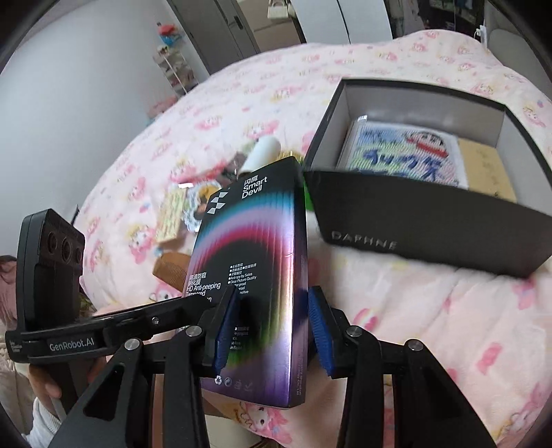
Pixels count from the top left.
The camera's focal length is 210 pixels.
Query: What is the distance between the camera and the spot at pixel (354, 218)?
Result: 18.2 centimetres
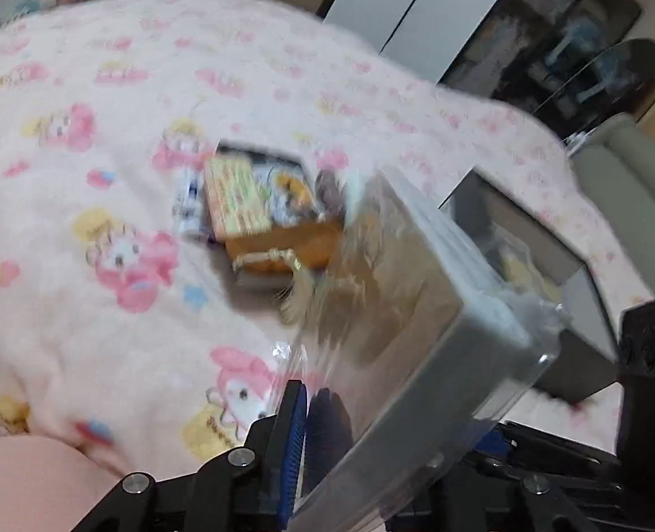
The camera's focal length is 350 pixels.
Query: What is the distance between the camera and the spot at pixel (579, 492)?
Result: 9.8 centimetres
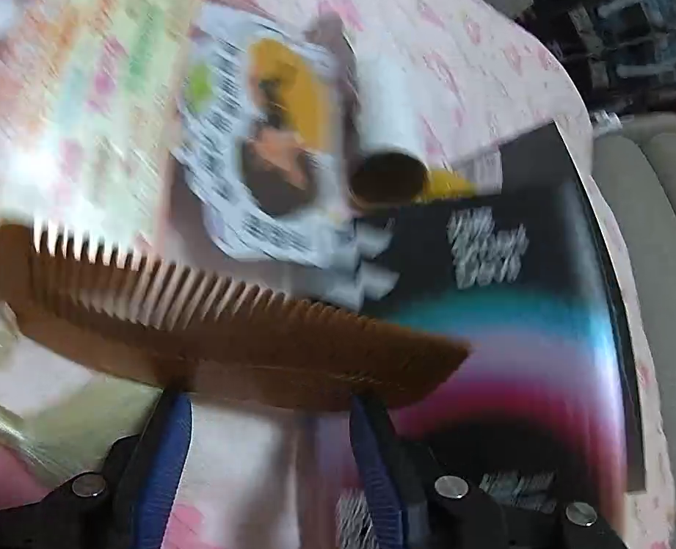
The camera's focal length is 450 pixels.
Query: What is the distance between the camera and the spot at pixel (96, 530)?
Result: 5.9 centimetres
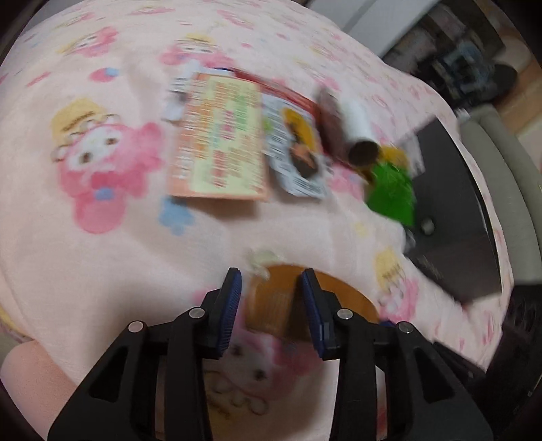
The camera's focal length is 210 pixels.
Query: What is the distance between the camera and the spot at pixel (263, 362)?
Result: 9.5 centimetres
